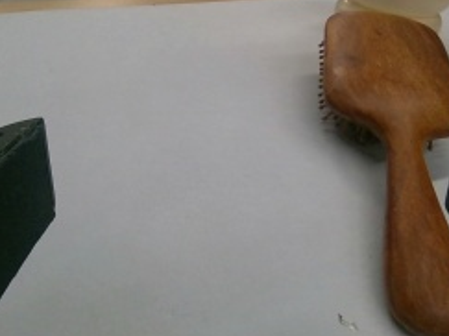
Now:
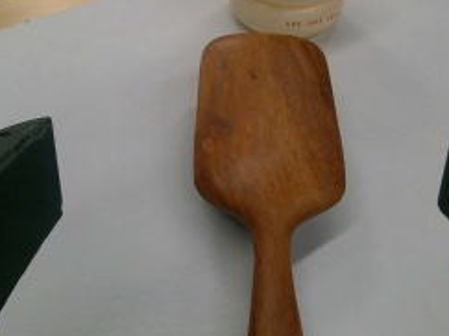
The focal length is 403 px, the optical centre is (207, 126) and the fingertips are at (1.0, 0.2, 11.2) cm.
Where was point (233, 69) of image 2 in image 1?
[360, 27]
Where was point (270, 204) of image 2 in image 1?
[403, 113]
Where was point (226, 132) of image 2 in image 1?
[357, 63]
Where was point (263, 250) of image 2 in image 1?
[398, 145]
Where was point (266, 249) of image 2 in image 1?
[401, 144]
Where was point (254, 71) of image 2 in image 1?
[378, 30]
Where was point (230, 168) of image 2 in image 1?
[363, 85]
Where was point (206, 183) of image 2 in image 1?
[339, 96]
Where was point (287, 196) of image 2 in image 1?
[419, 111]
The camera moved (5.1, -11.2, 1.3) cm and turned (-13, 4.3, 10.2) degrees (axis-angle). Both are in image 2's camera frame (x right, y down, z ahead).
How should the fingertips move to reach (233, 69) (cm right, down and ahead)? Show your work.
Match in image 1: (360, 27)
Lens distortion: small
Corrected for the turn = (360, 27) rotated by (13, -4.3, -10.2) degrees = (309, -99)
Shift in y = -99 - 69 = -168 px
Pixels from centre = -99 - 126 = -225 px
Depth = (focal length * move down - pixels from centre * move ahead) / shift = (403 * (-11.2) - (-225) * 1.3) / (-168) = (-4513.6 - (-292.5)) / (-168) = -4221.1 / (-168) = 25.1 cm
Right of the camera = (x - centre x) * depth / focal length = (233 - 207) * 25.1 / 403 = 1.6 cm
Down from the camera = (y - centre y) * depth / focal length = (69 - 126) * 25.1 / 403 = -3.6 cm
From the fingertips = (right, down, depth) - fingertips = (1.6, -3.6, 25.1) - (1.0, 0.2, 11.2) = (0.6, -3.8, 13.9) cm
Would the fingertips close on that exact spot? no
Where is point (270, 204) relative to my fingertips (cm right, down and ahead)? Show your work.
Match in image 1: (403, 113)
Lens distortion: small
Corrected for the turn = (403, 113) rotated by (13, -4.3, -10.2) degrees = (361, -11)
Shift in y = -11 - 204 = -215 px
Pixels from centre = -11 - 126 = -137 px
Depth = (focal length * move down - pixels from centre * move ahead) / shift = (403 * (-11.2) - (-137) * 1.3) / (-215) = (-4513.6 - (-178.1)) / (-215) = -4335.5 / (-215) = 20.2 cm
Right of the camera = (x - centre x) * depth / focal length = (270 - 207) * 20.2 / 403 = 3.2 cm
Down from the camera = (y - centre y) * depth / focal length = (204 - 126) * 20.2 / 403 = 3.9 cm
From the fingertips = (right, down, depth) - fingertips = (3.2, 3.9, 20.2) - (1.0, 0.2, 11.2) = (2.2, 3.7, 9.0) cm
Would the fingertips close on that exact spot? no
